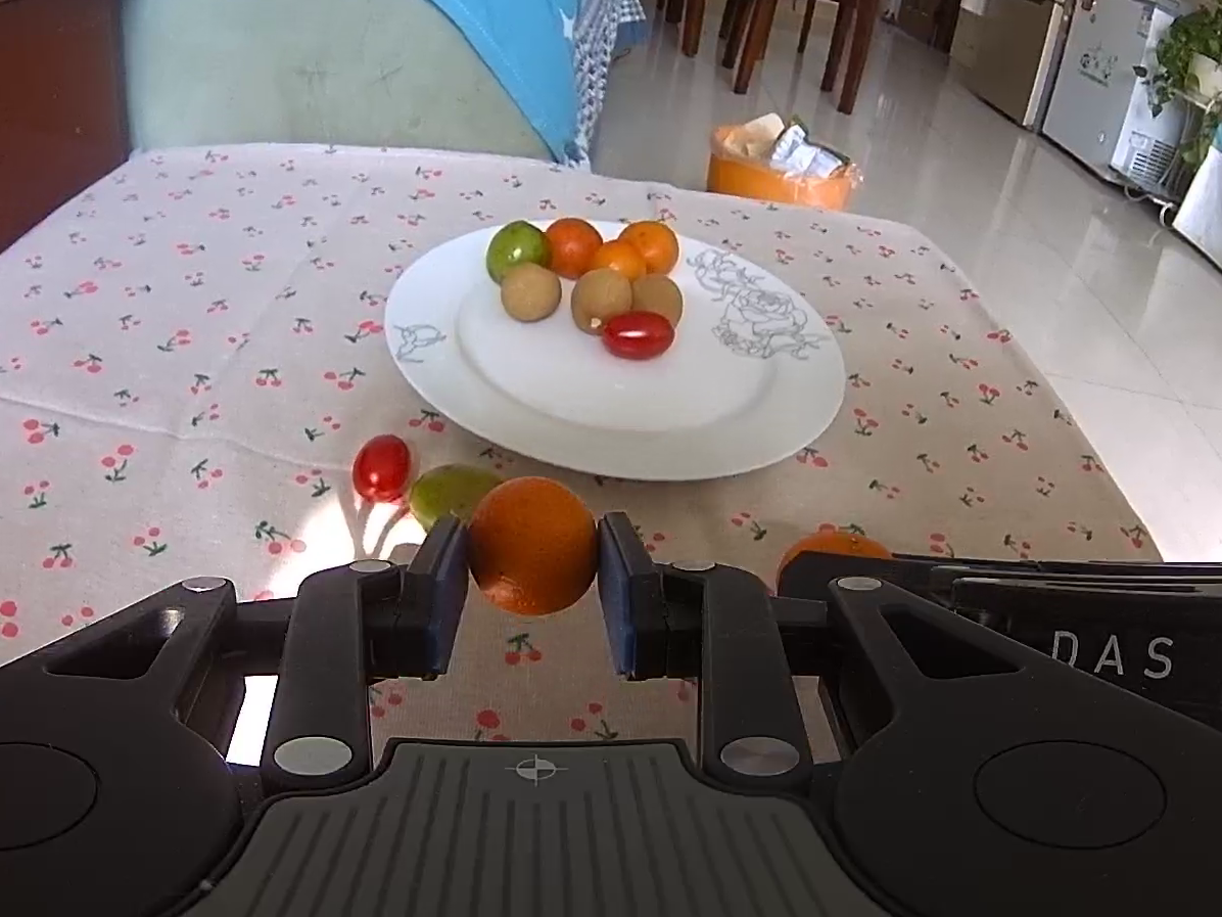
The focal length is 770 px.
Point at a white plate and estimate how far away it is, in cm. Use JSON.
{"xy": [641, 420], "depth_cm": 29.5}
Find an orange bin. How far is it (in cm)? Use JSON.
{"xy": [784, 165], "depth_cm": 87.2}
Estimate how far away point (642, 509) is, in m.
0.264
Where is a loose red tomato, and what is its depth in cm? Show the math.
Location: (382, 468)
Opposite edges: (382, 434), (382, 502)
Size in pixels = 502 - 434 = 68 px
Actual size ≈ 2.4 cm
Depth = focal length · actual size / size in pixels = 770 · 2.4 / 68 = 27.2 cm
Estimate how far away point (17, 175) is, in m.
0.370
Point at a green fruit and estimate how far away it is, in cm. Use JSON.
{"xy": [452, 494], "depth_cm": 23.6}
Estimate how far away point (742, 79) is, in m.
2.153
